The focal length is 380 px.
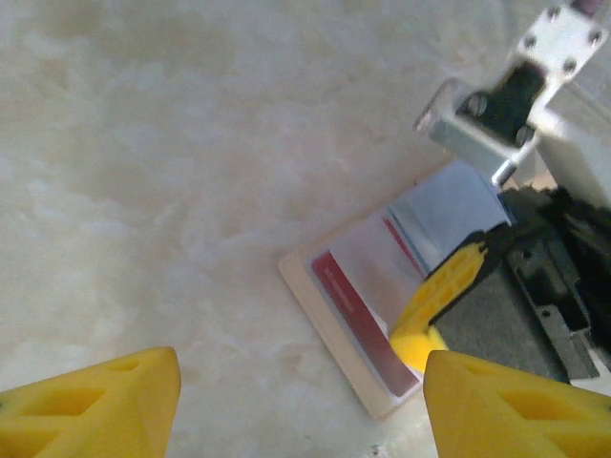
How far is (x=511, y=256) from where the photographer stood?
0.139m

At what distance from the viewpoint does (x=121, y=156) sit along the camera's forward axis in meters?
0.211

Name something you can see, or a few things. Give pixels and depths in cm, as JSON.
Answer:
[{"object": "red card", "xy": [353, 309], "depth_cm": 21.5}, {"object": "card holder", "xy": [368, 250], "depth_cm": 22.3}]

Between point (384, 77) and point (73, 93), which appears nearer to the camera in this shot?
point (73, 93)

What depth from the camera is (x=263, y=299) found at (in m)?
0.210

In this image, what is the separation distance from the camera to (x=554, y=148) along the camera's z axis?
12.8 cm

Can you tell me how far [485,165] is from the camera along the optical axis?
0.444 feet

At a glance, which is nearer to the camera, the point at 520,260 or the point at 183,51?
the point at 520,260

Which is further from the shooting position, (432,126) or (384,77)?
(384,77)

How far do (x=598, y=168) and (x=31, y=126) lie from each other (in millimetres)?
264

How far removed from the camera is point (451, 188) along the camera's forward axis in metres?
0.233

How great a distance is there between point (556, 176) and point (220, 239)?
0.532 ft

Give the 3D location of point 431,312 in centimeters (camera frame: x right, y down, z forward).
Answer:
(5.7, 3.4, 16.0)

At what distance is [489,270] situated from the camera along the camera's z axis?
0.141 metres

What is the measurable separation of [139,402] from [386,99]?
8.93 inches

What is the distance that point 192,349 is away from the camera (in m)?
0.199

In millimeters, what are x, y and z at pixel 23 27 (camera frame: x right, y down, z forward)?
(-160, -119, 216)

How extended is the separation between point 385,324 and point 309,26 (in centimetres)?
19.6
